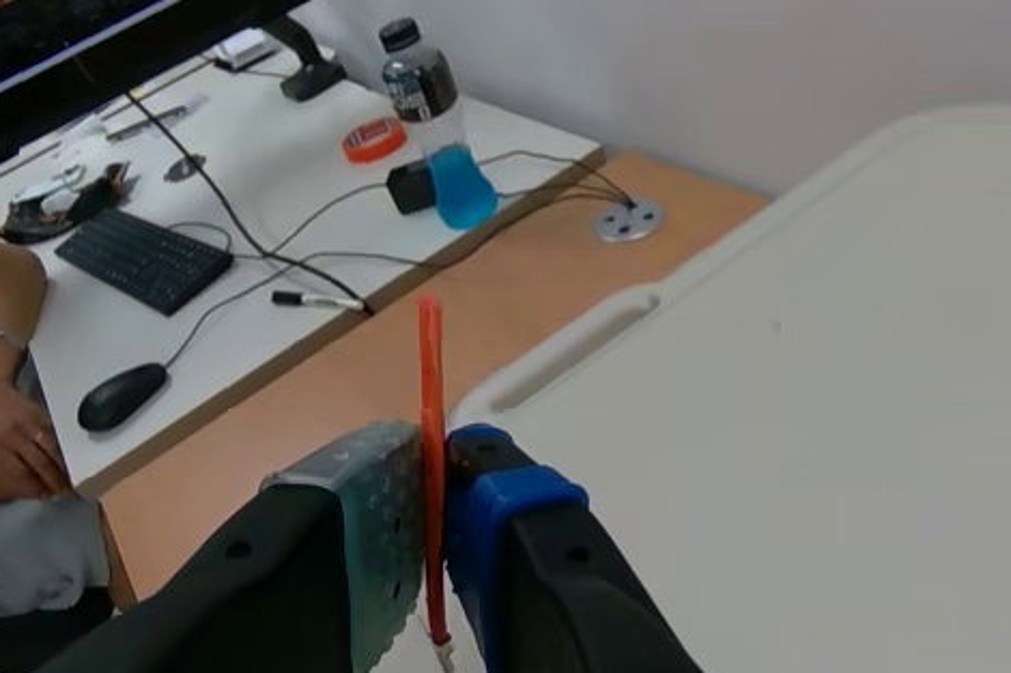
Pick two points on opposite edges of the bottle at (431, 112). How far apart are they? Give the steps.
Physical size ≈ 22.0 cm
Edge pixels: (395, 21), (477, 225)
Size in the image = √((477 − 395)² + (225 − 21)²) = 220 px
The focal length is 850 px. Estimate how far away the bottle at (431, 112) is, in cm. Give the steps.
Depth = focal length × physical size ÷ size in the image = 850 × 22.0 ÷ 220 = 85.0 cm
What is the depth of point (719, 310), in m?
0.401
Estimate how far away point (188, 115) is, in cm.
150.9
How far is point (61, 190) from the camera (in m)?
1.420
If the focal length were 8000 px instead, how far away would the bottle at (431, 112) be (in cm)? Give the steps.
Depth = focal length × physical size ÷ size in the image = 8000 × 22.0 ÷ 220 = 800.0 cm
